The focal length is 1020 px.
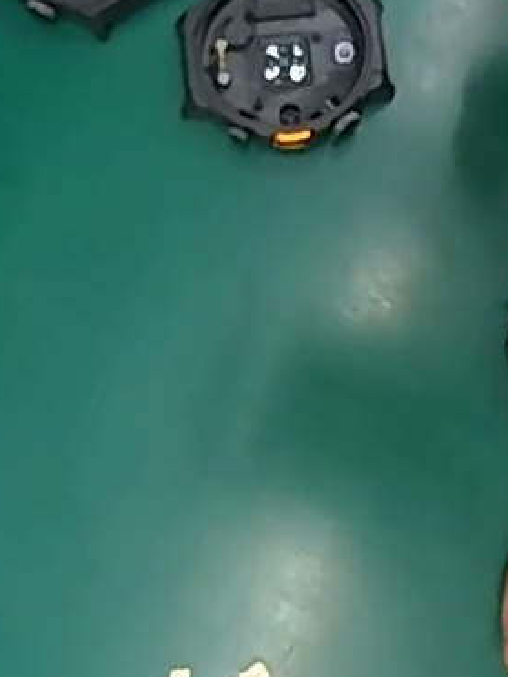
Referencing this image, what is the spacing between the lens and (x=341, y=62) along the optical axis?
26.2 cm

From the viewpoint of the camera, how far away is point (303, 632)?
246 millimetres

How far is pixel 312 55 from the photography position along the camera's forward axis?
264 mm

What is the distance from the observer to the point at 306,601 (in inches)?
9.80

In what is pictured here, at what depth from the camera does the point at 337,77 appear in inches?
10.28

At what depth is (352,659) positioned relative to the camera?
0.803ft

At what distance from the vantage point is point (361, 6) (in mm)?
257

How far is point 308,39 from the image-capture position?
0.26 metres

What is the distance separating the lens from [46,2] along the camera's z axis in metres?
0.26
